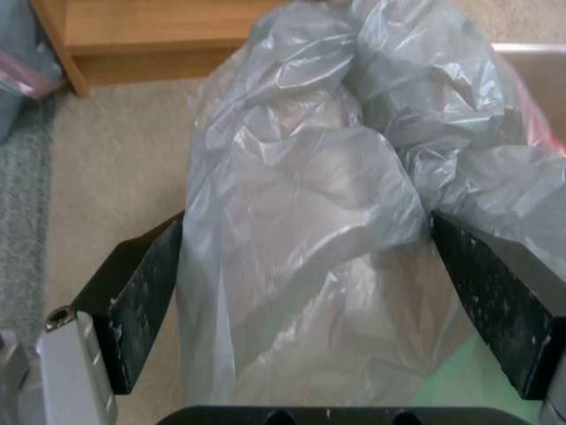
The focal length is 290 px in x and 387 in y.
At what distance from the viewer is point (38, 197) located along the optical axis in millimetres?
361

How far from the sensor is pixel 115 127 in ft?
1.345

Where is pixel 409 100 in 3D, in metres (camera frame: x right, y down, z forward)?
(0.057, -0.038, 0.129)

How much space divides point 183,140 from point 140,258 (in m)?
0.361

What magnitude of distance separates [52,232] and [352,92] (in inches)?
15.31

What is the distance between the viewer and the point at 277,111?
0.124m

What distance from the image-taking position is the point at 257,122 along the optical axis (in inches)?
4.74

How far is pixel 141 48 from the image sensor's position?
384 millimetres

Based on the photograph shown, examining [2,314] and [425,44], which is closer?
[425,44]

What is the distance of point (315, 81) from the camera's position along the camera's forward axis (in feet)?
0.418

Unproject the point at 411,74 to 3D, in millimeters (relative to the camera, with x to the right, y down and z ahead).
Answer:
(58, -46, 129)

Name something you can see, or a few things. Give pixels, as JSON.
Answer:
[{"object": "crumpled bag", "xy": [306, 195]}]

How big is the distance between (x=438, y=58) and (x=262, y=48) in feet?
0.263

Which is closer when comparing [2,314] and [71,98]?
[2,314]

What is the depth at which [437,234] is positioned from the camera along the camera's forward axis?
0.118 m

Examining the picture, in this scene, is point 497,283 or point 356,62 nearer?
point 497,283

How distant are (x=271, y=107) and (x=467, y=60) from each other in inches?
3.63

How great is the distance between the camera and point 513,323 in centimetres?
8.2
